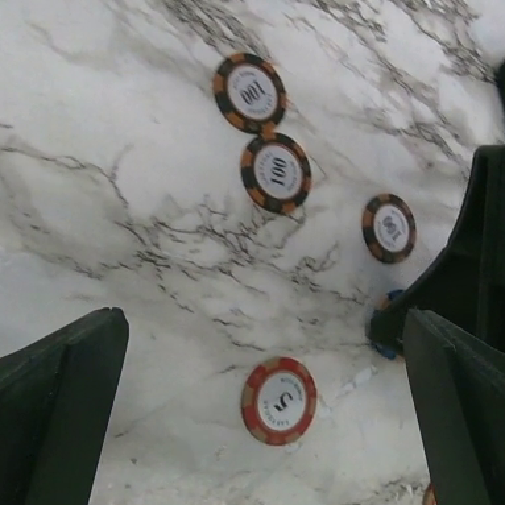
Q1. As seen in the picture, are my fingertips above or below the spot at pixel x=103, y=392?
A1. above

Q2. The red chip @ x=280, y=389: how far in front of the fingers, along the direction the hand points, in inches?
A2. around 1.0 inches

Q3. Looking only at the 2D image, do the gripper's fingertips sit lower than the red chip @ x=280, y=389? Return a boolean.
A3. false

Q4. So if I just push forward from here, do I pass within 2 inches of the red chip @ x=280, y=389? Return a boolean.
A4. false

